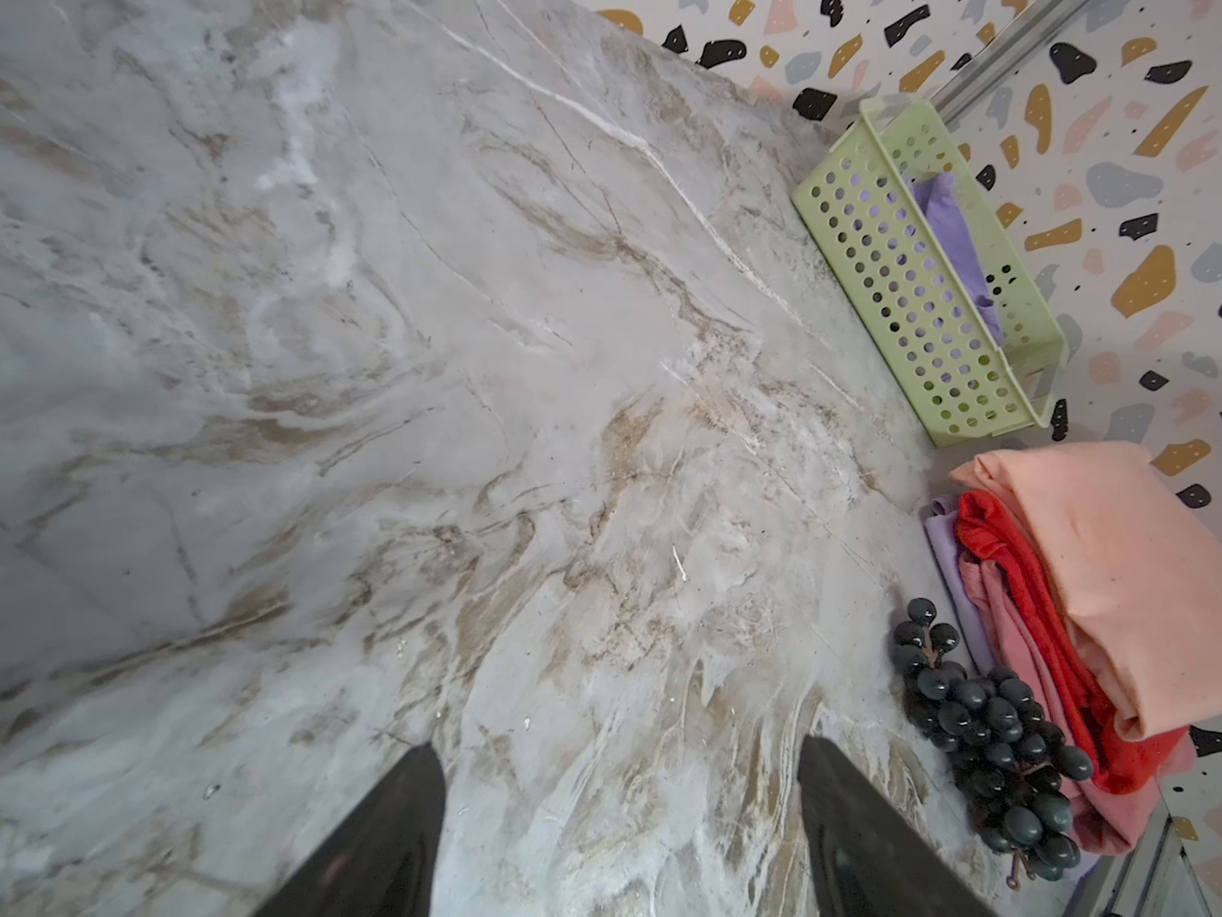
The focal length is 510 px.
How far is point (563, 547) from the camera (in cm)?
24.4
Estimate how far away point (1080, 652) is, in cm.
37.1
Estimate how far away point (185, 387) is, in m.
0.182
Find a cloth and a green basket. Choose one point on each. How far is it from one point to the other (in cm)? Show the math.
Cloth: pixel (1191, 641), depth ≈ 37.1 cm
Green basket: pixel (977, 390), depth ≈ 44.0 cm
Difference across the image ≈ 21.0 cm
Depth difference = 44.0 - 37.1 = 6.9 cm
Total distance = √(difference across the image² + depth difference²) = √(21.0² + 6.9²) = 22.1 cm
